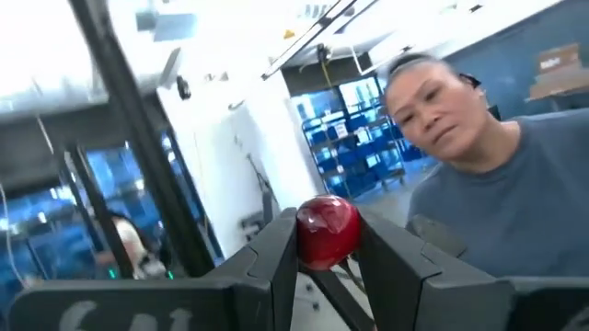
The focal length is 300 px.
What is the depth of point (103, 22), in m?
0.40
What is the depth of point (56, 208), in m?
3.21
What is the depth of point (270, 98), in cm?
445.6
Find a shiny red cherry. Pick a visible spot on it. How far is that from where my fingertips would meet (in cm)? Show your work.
Where the fingertips would meet: at (324, 220), depth ≈ 11.0 cm
Shiny red cherry: at (327, 230), depth ≈ 9.1 cm
Ahead = object depth - fingertip depth = 9.1 - 11.0 = -1.9 cm
Right of the fingertips ≈ -0.1 cm
Down from the fingertips ≈ 0.0 cm
Total distance = √(ahead² + right² + down²) = √((-1.9)² + (-0.1)² + 0.0²) = 1.9 cm
